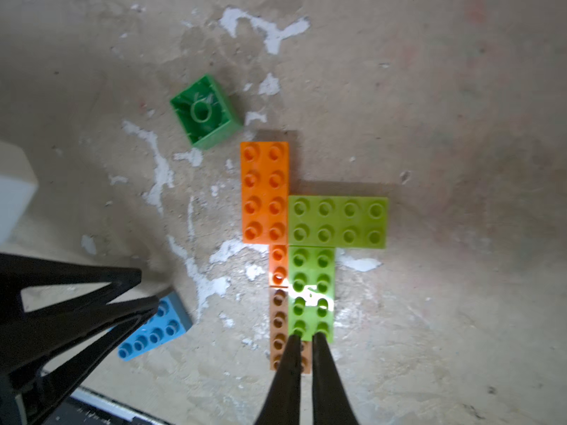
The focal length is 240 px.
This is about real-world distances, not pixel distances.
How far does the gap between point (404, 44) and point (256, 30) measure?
3.93 inches

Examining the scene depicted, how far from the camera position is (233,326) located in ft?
0.65

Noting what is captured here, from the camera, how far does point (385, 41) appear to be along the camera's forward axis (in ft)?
0.49

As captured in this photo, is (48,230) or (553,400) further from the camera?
(48,230)

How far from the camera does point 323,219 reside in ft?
0.51

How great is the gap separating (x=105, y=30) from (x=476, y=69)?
0.26m

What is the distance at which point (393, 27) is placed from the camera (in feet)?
0.49

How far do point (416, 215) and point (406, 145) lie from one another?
46 millimetres

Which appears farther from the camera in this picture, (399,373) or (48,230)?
(48,230)

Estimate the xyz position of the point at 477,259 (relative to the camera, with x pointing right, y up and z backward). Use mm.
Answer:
(136, -30, -156)

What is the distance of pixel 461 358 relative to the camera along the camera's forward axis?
0.17 m

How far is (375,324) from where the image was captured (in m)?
0.18

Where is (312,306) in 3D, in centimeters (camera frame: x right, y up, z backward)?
(2.1, -6.0, -16.3)

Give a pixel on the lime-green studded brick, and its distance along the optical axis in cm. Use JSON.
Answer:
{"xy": [311, 280], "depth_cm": 16.1}

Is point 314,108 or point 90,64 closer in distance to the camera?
point 314,108

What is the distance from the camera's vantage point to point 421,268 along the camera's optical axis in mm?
164

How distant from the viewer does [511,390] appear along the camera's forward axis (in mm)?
162

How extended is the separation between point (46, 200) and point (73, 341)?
5.59 inches
